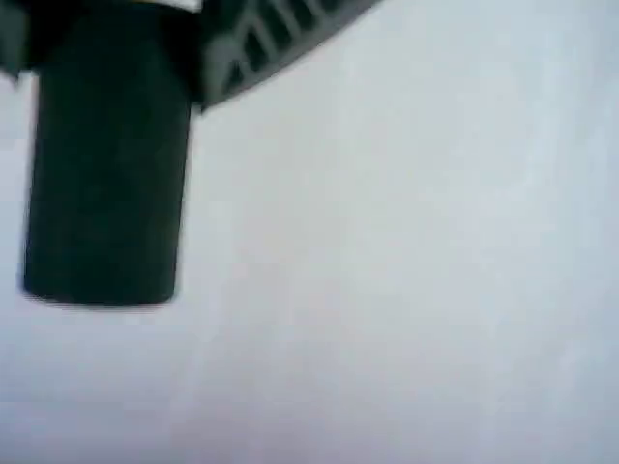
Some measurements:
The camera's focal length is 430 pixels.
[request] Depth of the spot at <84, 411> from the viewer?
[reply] Its depth is about 9.5 in.
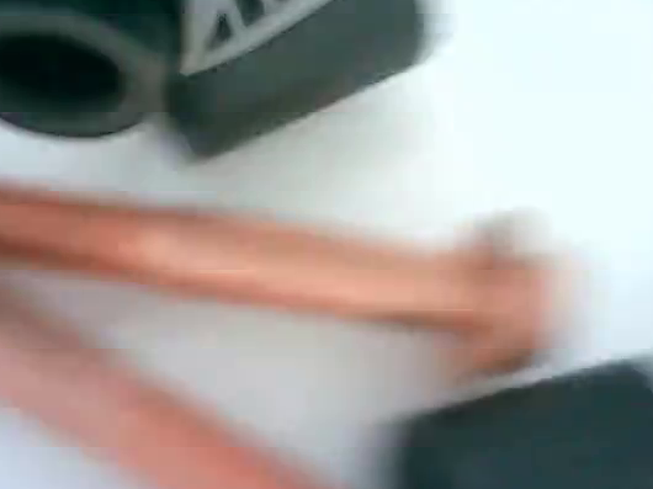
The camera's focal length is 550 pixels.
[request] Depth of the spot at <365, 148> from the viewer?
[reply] Its depth is about 5.9 in.
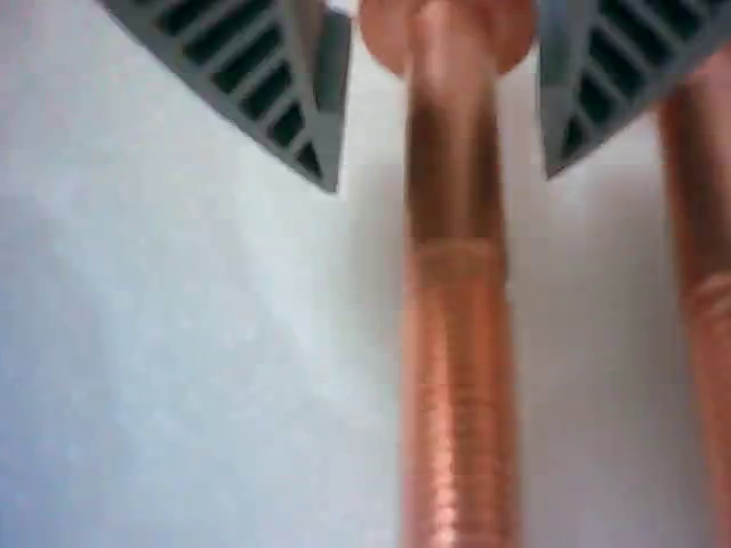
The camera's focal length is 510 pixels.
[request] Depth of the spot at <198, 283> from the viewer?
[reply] Its depth is about 5.9 in.
